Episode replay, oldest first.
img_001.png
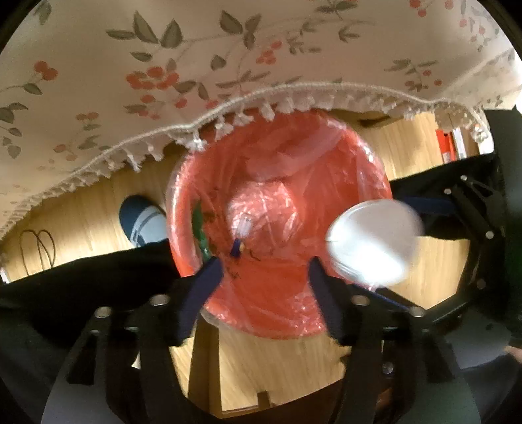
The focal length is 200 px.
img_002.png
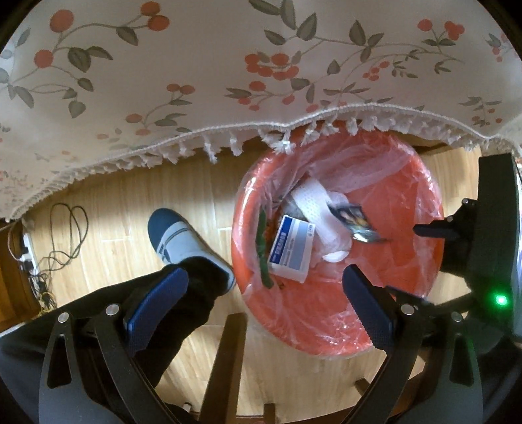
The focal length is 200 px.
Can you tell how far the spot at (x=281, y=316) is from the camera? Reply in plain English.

Roughly 230 millimetres from the viewpoint.

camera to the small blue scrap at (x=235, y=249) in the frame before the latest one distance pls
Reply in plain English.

It's roughly 453 millimetres from the lens.

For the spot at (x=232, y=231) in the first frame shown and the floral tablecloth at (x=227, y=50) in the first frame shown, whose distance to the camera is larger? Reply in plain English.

the spot at (x=232, y=231) in the first frame shown

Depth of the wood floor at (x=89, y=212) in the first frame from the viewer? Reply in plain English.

427 millimetres from the camera.

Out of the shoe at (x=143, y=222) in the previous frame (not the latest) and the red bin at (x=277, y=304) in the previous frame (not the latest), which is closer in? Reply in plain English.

The red bin.

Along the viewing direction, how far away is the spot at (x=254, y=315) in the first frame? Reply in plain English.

It's about 250 millimetres away.

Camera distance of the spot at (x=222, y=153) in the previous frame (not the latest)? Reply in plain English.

The spot at (x=222, y=153) in the previous frame (not the latest) sits about 241 millimetres away.

